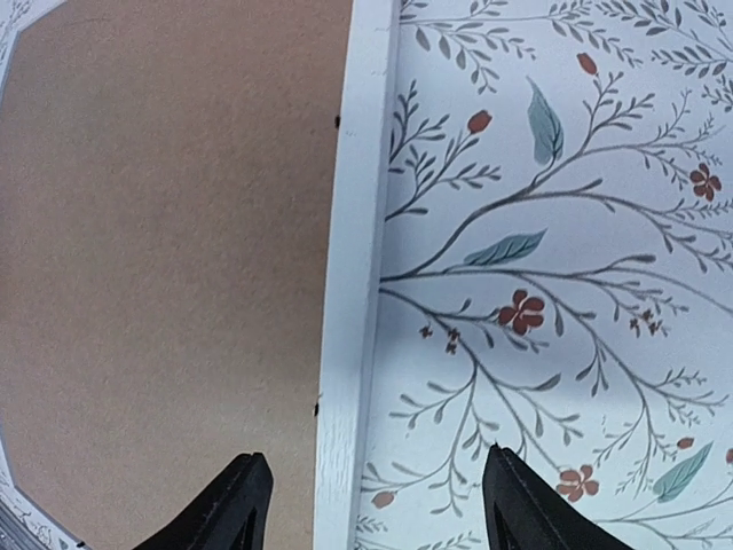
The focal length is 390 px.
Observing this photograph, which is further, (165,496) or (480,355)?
(165,496)

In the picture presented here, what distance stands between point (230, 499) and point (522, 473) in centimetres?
6.6

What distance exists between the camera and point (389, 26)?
119 millimetres

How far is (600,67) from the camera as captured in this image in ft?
0.38

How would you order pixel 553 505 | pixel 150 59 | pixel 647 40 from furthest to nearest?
1. pixel 150 59
2. pixel 647 40
3. pixel 553 505

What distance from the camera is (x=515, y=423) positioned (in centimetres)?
12.9

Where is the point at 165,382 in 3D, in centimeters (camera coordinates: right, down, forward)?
(-9.1, 4.9, 15.4)

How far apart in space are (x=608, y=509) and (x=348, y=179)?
0.17 meters

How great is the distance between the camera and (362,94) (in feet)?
0.40

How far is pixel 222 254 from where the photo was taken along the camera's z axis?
142 mm

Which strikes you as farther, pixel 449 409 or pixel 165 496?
pixel 165 496

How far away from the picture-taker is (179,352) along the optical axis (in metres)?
0.15

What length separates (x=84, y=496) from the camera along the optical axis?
185mm

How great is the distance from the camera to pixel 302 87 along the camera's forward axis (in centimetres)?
13.2

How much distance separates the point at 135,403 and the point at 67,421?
8.3 centimetres

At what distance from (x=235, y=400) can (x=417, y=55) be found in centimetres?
15.2

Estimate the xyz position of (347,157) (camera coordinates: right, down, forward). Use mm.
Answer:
(-7, -38, 125)

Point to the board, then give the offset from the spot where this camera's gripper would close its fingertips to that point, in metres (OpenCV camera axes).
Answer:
(173, 253), offset (-0.082, -0.060, 0.055)
